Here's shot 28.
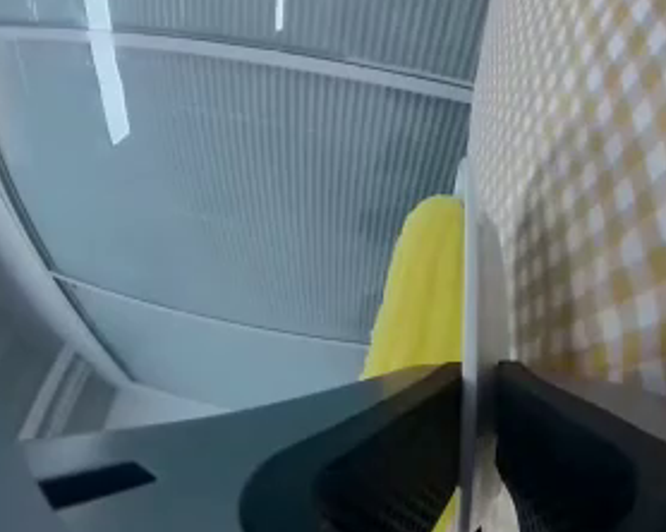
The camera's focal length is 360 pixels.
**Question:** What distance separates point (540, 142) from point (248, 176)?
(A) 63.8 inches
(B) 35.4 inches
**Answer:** B

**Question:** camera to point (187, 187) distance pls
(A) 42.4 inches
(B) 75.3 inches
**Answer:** A

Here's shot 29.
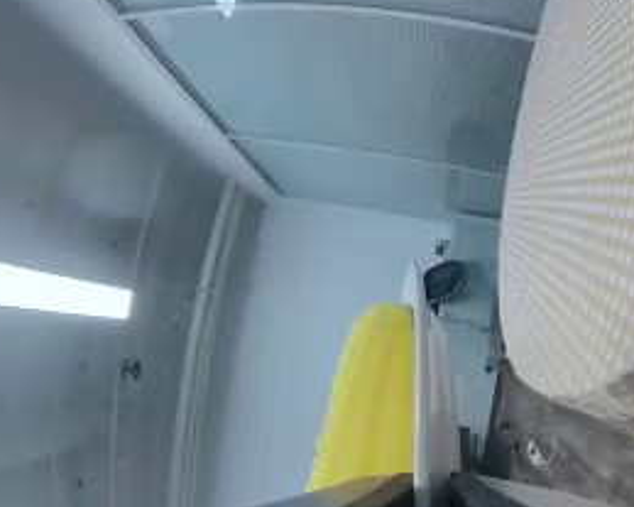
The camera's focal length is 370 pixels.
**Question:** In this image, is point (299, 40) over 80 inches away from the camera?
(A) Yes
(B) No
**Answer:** B

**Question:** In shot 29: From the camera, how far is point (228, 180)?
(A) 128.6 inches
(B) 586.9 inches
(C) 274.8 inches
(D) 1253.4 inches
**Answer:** A

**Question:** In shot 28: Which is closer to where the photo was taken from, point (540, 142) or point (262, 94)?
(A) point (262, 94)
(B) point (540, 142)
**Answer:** B

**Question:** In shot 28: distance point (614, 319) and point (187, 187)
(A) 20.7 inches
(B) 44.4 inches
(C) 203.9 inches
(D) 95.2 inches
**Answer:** B

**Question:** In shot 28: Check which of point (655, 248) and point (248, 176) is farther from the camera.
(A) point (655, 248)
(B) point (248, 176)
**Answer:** B

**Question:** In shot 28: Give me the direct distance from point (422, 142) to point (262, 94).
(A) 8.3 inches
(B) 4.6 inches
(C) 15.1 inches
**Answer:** C

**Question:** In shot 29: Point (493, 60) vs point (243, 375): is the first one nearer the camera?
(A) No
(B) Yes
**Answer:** B

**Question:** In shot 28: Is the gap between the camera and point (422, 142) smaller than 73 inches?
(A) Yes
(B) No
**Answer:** A

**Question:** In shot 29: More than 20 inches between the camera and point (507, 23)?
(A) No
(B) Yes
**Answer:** B

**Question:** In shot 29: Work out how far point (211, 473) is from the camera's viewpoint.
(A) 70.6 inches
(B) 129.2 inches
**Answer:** B

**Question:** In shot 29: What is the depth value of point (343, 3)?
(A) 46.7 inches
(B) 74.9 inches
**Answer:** A

